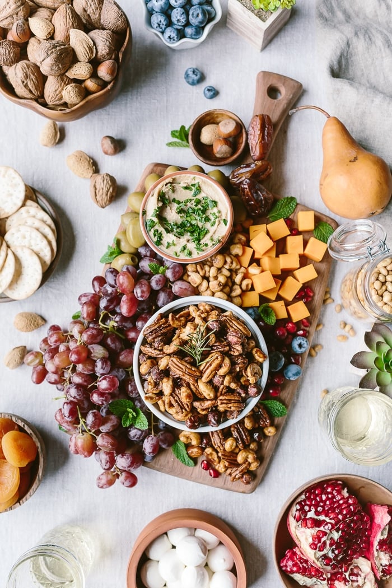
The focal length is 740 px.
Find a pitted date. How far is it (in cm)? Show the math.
Position in the image: (260, 136)
Edge pixels: (257, 161), (262, 114)
Apparent size = sqrt((262 - 257)^2 + (161 - 114)^2) = 47 px
Physical size: about 4.6 cm
Depth = focal length * physical size / apparent size = 740 * 4.6 / 47 = 72.4 cm
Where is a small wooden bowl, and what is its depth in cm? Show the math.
Position in the image: (207, 149)
Edge pixels: (191, 126), (243, 150)
Apparent size = sqrt((243 - 191)^2 + (150 - 126)^2) = 57 px
Physical size: about 5.8 cm
Depth = focal length * physical size / apparent size = 740 * 5.8 / 57 = 75.3 cm
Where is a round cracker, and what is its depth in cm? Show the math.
Position in the image: (30, 213)
Edge pixels: (9, 217), (51, 219)
Apparent size = sqrt((51 - 9)^2 + (219 - 217)^2) = 42 px
Physical size: about 4.3 cm
Depth = focal length * physical size / apparent size = 740 * 4.3 / 42 = 75.8 cm
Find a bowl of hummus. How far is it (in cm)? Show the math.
Position in the image: (186, 217)
Edge pixels: (141, 226), (232, 206)
Apparent size = sqrt((232 - 141)^2 + (226 - 206)^2) = 93 px
Physical size: about 8.7 cm
Depth = focal length * physical size / apparent size = 740 * 8.7 / 93 = 69.2 cm
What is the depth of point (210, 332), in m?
0.663
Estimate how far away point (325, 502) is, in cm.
69.7
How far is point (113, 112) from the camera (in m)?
0.780
